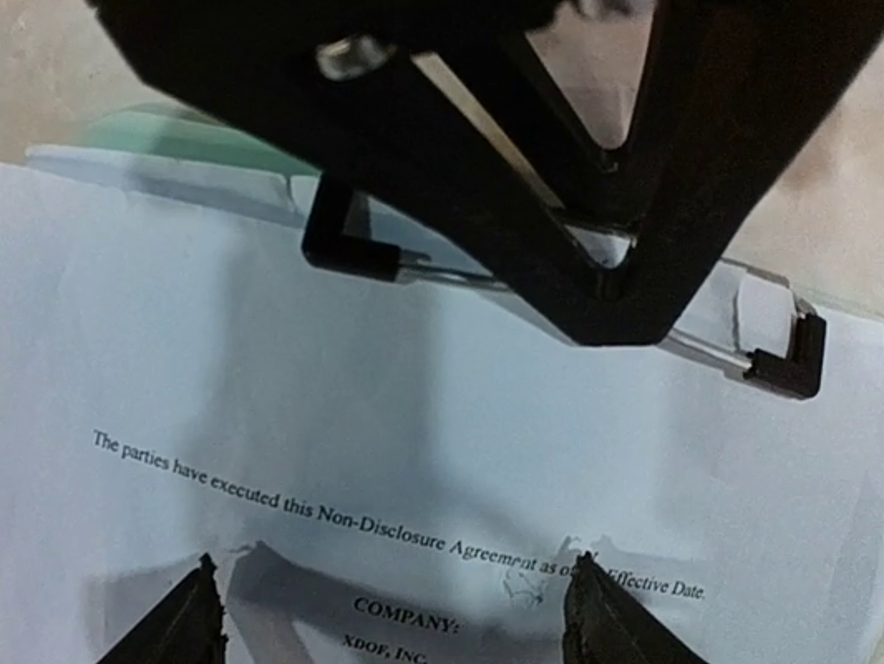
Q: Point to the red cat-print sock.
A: This photo doesn't show any red cat-print sock.
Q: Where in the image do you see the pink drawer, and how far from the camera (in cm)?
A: This image doesn't seem to have a pink drawer in it.
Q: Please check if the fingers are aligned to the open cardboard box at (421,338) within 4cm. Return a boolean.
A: I can't see the open cardboard box here.
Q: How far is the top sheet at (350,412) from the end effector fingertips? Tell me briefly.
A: Distance is 3.6cm.
